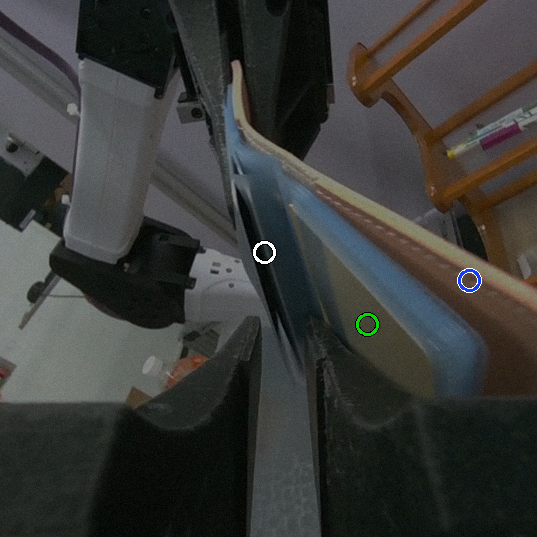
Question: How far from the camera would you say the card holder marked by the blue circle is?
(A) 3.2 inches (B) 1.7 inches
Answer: (A)

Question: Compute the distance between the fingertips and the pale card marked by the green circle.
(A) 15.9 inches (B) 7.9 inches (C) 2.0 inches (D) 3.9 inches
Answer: (C)

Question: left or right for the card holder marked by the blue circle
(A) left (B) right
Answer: (B)

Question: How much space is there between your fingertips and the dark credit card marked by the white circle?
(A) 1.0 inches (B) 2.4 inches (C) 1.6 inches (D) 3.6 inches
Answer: (A)

